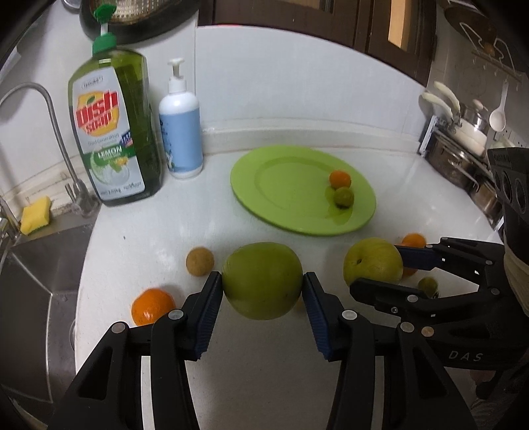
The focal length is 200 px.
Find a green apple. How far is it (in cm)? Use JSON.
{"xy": [263, 274], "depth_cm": 10.1}
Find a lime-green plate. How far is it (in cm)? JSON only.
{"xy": [281, 182], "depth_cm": 30.7}
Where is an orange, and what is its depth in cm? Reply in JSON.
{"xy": [153, 303], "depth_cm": 13.0}
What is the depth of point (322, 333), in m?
0.076
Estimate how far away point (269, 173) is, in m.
0.321
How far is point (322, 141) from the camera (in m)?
0.424
